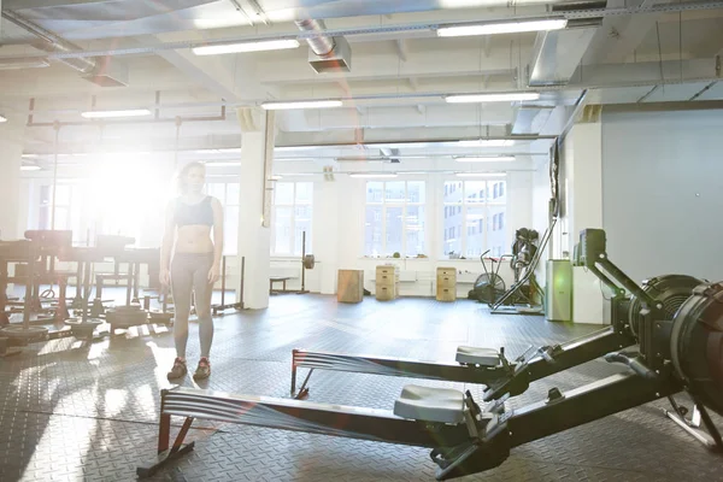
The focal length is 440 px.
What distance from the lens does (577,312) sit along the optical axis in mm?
6973

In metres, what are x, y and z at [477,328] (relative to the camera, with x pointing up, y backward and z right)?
(-1.21, -6.12, 1.61)

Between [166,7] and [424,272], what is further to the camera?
[424,272]

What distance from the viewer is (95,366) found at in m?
3.41

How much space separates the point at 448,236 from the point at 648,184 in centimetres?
618

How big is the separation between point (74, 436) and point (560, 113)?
25.7ft

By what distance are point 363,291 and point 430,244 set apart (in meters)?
2.57

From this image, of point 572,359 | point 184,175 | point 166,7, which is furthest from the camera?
point 166,7

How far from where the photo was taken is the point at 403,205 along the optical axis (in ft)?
41.6

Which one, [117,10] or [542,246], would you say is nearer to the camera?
[117,10]

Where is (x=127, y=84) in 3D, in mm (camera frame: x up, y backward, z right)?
(2485, -7035, -3733)

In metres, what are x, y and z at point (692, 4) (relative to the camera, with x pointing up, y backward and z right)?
(2.10, -3.91, 2.93)

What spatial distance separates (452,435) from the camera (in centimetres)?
161

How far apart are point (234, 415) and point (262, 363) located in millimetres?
1980

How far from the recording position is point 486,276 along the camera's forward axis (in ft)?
33.6

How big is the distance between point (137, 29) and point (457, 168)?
358 inches

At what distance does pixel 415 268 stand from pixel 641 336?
10.4 meters

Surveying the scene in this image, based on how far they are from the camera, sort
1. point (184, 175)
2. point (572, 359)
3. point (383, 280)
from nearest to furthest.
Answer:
point (572, 359)
point (184, 175)
point (383, 280)

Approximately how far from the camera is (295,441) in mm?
2086

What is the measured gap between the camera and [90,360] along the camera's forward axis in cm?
361

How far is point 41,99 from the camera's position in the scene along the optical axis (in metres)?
9.24

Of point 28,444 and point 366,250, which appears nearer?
point 28,444

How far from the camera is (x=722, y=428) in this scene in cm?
237
